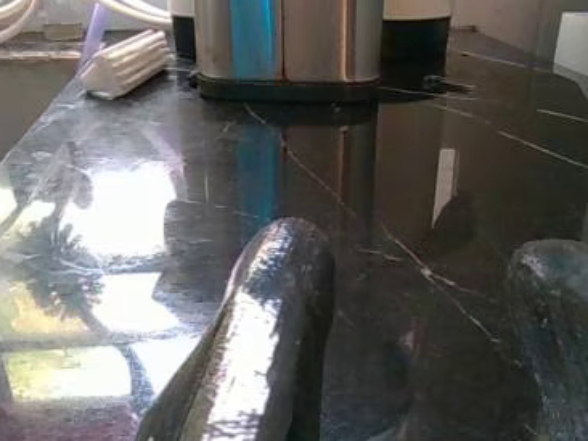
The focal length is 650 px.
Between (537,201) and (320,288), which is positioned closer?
(320,288)

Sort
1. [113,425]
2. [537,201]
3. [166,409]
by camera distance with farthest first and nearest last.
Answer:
[537,201] → [113,425] → [166,409]

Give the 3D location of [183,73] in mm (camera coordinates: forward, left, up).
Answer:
(448, 72, 99)

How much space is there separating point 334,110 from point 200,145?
0.307ft

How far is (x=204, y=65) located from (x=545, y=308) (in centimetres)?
33.8

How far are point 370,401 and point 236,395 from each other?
95 mm

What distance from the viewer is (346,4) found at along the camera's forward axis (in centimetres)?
36.6

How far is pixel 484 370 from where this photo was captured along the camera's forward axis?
0.16m

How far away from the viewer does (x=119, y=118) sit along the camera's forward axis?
362 millimetres

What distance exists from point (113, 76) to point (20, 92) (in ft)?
0.60

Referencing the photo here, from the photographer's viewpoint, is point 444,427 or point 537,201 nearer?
point 444,427

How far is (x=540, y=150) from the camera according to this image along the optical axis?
31.1 cm

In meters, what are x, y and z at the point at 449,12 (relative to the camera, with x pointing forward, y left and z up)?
(0.504, -0.122, 0.162)

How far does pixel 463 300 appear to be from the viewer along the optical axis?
0.619 feet

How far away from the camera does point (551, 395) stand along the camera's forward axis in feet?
0.28

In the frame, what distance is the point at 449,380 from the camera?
6.19 inches

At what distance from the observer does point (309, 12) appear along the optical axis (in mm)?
367

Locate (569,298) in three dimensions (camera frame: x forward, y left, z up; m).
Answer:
(0.076, -0.033, -0.009)

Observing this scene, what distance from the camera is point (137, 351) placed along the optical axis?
165 mm

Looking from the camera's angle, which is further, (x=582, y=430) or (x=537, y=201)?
(x=537, y=201)

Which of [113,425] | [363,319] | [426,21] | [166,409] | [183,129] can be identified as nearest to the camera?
[166,409]

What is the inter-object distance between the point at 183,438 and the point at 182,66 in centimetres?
42.7

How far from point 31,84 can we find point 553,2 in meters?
0.50
